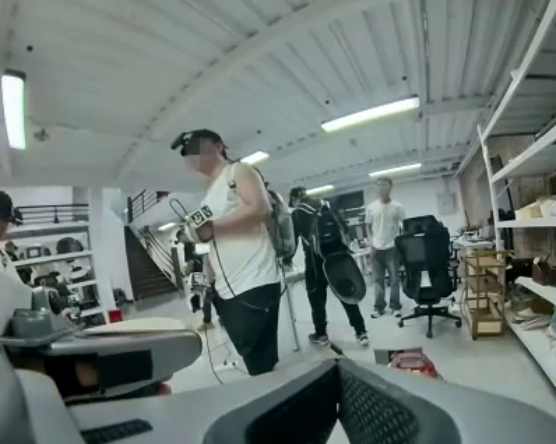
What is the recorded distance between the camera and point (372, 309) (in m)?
2.530

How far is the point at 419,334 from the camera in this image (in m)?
1.498

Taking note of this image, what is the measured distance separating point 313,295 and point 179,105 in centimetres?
241.2

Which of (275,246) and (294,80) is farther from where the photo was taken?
(294,80)

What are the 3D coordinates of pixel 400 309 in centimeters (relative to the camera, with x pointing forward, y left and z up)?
(220.4, -150.4, -108.7)

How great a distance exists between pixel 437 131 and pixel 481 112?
864 millimetres

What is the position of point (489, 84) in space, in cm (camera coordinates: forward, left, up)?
(166.4, -245.2, 194.9)

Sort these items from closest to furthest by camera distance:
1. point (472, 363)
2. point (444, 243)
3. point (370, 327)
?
point (472, 363), point (444, 243), point (370, 327)

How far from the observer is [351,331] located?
1.963 m

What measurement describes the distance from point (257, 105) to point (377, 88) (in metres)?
1.476

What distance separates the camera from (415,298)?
1.567 m

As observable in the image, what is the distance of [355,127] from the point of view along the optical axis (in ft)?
9.901

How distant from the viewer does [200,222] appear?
35.45 inches

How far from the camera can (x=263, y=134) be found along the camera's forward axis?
11.023 feet

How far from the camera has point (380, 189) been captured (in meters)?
2.338

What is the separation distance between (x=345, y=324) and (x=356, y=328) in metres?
0.542

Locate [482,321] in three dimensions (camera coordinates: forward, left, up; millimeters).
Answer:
(1070, -1628, -777)

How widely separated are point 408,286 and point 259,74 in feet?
8.673

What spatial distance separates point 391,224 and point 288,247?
1.704 meters

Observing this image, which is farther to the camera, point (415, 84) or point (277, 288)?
point (415, 84)

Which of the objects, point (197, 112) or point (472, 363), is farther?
point (197, 112)

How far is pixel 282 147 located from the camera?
12.520 feet

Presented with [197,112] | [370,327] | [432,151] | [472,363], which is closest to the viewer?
[472,363]
